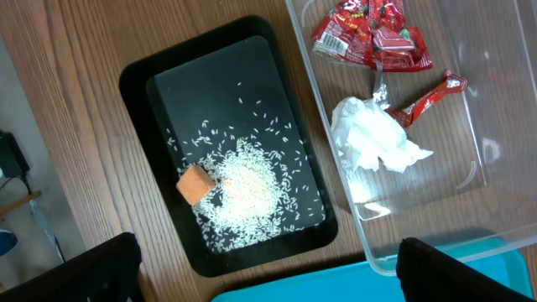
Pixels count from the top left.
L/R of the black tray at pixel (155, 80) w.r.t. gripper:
left
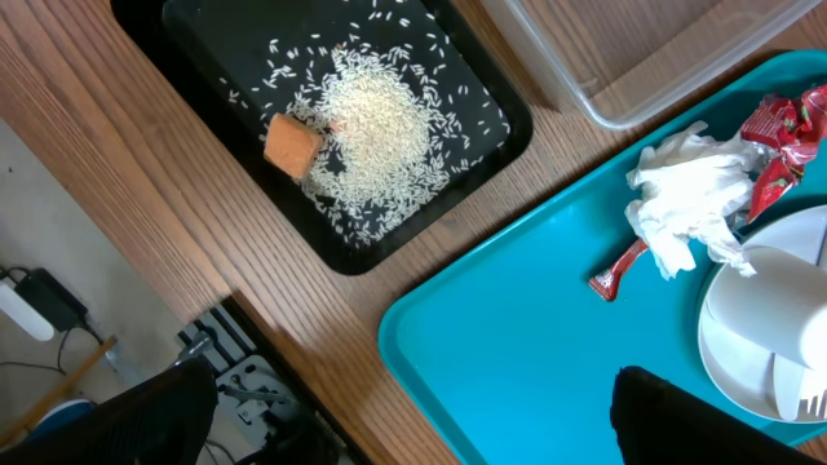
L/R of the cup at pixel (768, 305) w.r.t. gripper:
right
